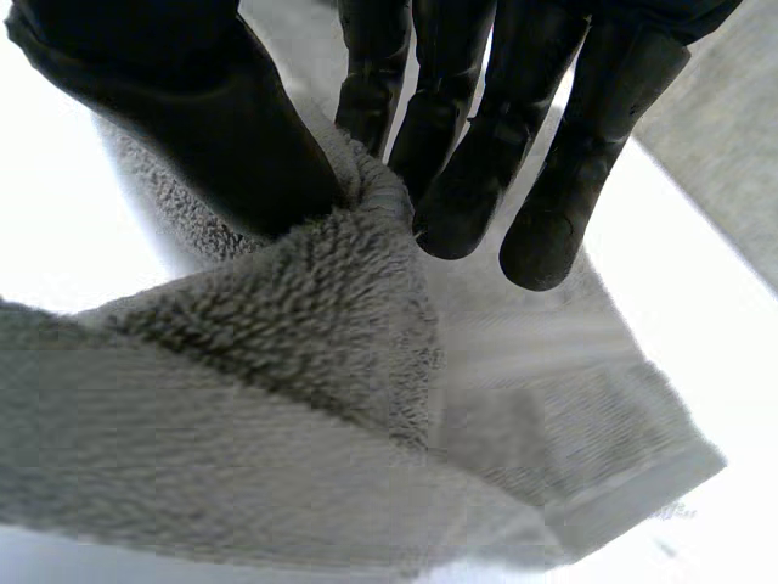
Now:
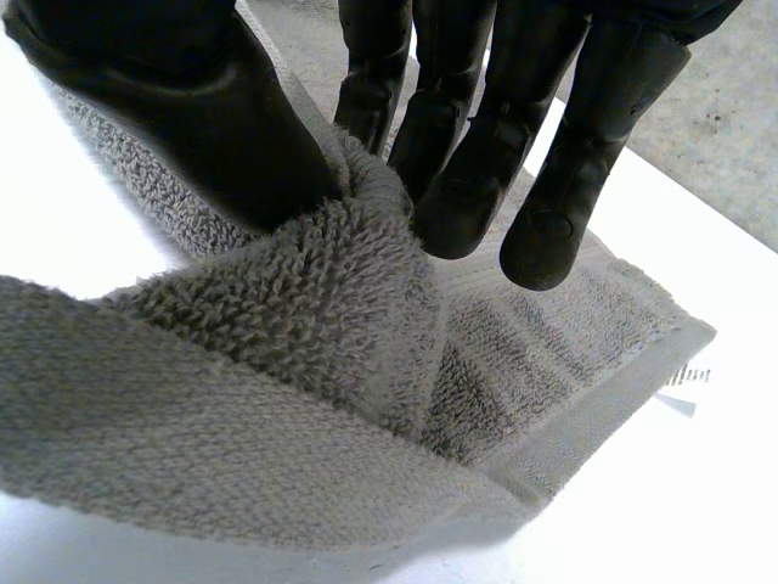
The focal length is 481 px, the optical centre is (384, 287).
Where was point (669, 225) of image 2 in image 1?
[722, 315]
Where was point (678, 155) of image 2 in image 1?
[757, 236]
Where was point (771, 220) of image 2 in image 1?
out of view
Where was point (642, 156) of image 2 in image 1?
[717, 228]
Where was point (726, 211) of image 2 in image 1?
out of view
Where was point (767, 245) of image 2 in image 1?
out of view
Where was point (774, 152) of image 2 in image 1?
out of view
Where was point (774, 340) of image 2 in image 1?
out of view
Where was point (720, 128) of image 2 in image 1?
out of view
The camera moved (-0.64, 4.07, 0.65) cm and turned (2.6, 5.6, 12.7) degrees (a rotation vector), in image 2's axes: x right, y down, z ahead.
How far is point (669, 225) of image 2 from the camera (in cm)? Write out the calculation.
Same point in image 1: (722, 315)
Lens distortion: small
Without the rotation = (722, 315) rotated by (-2.6, -5.6, -12.7) degrees = (657, 269)
Parallax in y = 269 - 225 = 44 px
Pixels from centre = 269 - 287 = -18 px
Depth = (focal length * move down - pixels from centre * move ahead) / parallax = (481 * 4.07 - (-18) * 0.65) / 44 = (1957.67 - (-11.7)) / 44 = 1969.37 / 44 = 44.8 cm
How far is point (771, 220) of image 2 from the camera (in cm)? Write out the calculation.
Same point in image 1: out of view, so can't triangulate
Depth by eye ~ 52.7 cm
